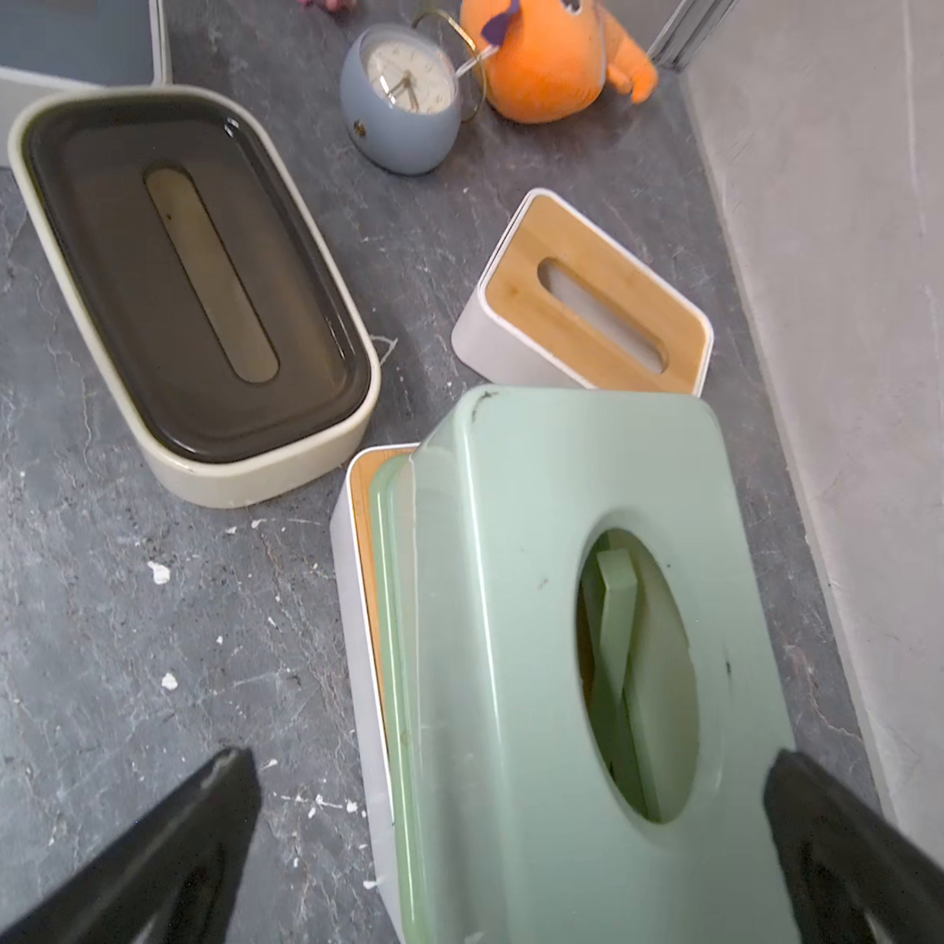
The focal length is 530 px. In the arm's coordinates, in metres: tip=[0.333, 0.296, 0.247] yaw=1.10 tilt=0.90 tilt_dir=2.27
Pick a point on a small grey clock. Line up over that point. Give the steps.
Small grey clock: pixel (400, 90)
Spot straight below the gripper: (334, 707)
Gap right in the image ≈ -0.011 m (as if seen from straight overhead; perspective puts the point's pixel right of the landing spot)
Gap up in the image ≈ 0.377 m
Image right, in the arm's axes = (cos(yaw), sin(yaw)) = (cos(1.10), sin(1.10)) = (0.454, 0.891)
Image up, in the arm's axes = (-sin(yaw), cos(yaw)) = (-0.891, 0.454)
Move = gap right × image right + gap up × image up = -0.011 × (0.454, 0.891) + 0.377 × (-0.891, 0.454) = (-0.341, 0.161) m
Goal = tip + move = (0.333, 0.296) + (-0.341, 0.161) = (-0.008, 0.457) m
Length of the move = √((-0.341)² + 0.161²) = 0.377 m
Lined up before moving (within 0.02 m)? 0.377 ≥ 0.02, so no
